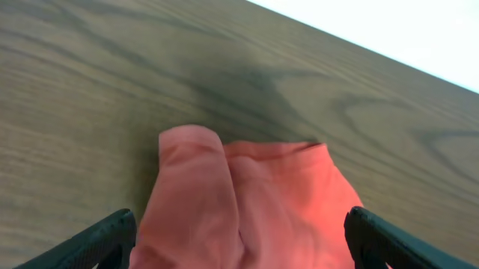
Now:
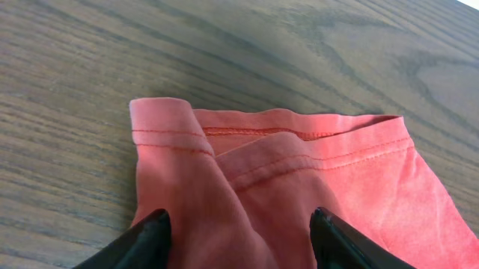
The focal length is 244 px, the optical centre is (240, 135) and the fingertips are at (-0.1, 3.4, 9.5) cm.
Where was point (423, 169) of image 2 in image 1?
[340, 180]
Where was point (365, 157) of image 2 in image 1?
[300, 171]
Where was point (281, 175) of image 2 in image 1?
[238, 186]
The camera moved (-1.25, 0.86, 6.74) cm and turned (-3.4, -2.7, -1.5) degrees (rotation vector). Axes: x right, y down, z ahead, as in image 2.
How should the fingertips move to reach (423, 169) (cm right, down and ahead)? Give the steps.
In image 1: (340, 180)
Lens distortion: small
Without the rotation = (340, 180) rotated by (3.4, 2.7, 1.5) degrees = (352, 169)
Parallax in x = 352 - 423 = -71 px
Pixels from centre = 352 - 240 = 112 px
Depth = (focal length * move right - pixels from centre * move ahead) / parallax = (244 * (-1.25) - 112 * 6.74) / (-71) = (-305 - 754.88) / (-71) = -1059.88 / (-71) = 14.9 cm
Right of the camera ~ 11.3 cm
Down from the camera ~ 2.2 cm
Offset = (right, down, depth) - fingertips = (11.3, 2.2, 14.9) - (-0.1, 3.4, 9.5) = (11.4, -1.2, 5.4) cm
Is that point where the fingertips would close? no
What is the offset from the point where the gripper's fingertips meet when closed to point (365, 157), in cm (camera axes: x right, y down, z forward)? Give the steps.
In image 1: (300, 171)
Lens distortion: small
Without the rotation = (300, 171) rotated by (3.4, 2.7, 1.5) degrees = (311, 158)
Parallax in x = 311 - 365 = -54 px
Pixels from centre = 311 - 240 = 71 px
Depth = (focal length * move right - pixels from centre * move ahead) / parallax = (244 * (-1.25) - 71 * 6.74) / (-54) = (-305 - 478.54) / (-54) = -783.54 / (-54) = 14.5 cm
Right of the camera = (x - centre x) * depth / focal length = (365 - 240) * 14.5 / 244 = 7.4 cm
Down from the camera = (y - centre y) * depth / focal length = (157 - 135) * 14.5 / 244 = 1.3 cm
Offset = (right, down, depth) - fingertips = (7.4, 1.3, 14.5) - (-0.1, 3.4, 9.5) = (7.5, -2.1, 5.0) cm
Is that point where the fingertips would close? no
